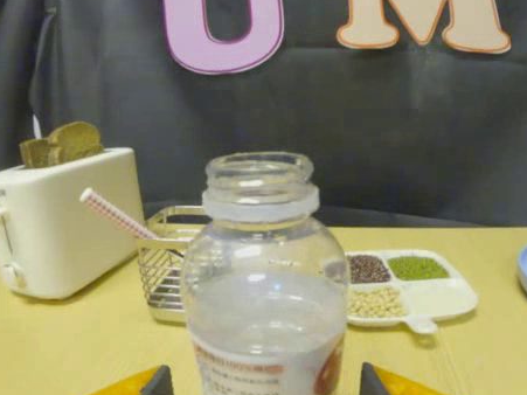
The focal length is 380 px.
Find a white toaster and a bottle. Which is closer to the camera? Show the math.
White toaster: pixel (59, 244), depth: about 36.1 cm
Bottle: pixel (265, 260), depth: about 11.5 cm
Compare the depths: 11.5 < 36.1
Closer to the camera: bottle
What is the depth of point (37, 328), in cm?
32.2
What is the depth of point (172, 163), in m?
0.815
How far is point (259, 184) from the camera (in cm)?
11.3
